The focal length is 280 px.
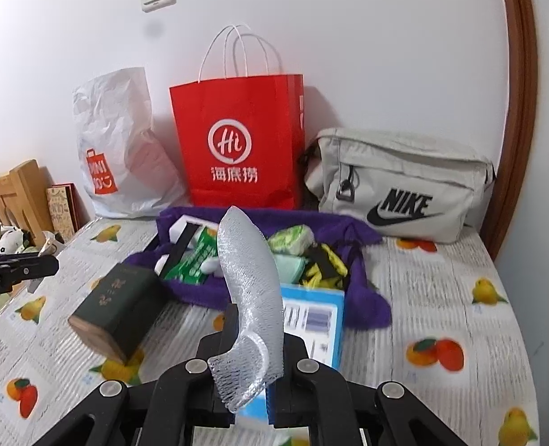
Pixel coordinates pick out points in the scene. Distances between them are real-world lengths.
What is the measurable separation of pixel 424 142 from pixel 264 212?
0.335 m

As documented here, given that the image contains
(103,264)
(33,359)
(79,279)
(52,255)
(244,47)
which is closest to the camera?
(52,255)

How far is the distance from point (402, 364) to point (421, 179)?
1.006ft

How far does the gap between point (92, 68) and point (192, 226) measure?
0.580 m

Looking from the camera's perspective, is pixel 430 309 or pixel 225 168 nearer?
pixel 430 309

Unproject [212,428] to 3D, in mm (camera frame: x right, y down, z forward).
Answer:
(-58, 204, 214)

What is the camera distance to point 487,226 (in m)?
0.551

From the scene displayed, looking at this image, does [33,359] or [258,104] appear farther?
[258,104]

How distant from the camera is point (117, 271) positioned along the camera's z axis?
33.3 centimetres

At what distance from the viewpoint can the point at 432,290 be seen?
0.368 m

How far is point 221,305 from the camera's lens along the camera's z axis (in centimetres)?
34.0

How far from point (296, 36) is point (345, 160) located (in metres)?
0.279

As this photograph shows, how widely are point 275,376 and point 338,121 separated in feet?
1.830

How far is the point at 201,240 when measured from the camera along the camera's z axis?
433 mm

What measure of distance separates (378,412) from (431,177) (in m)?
0.462

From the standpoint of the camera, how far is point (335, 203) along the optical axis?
490 millimetres

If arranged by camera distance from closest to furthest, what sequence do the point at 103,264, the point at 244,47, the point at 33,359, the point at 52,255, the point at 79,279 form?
the point at 52,255, the point at 33,359, the point at 79,279, the point at 103,264, the point at 244,47

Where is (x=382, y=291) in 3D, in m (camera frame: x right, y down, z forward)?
(0.160, 0.097, 0.374)

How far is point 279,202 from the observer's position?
0.526 meters

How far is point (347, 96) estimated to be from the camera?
0.514 m

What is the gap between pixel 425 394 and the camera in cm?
23.0

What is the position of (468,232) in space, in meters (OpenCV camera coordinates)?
(0.427, 0.012, 0.497)

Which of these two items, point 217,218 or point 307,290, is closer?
point 307,290
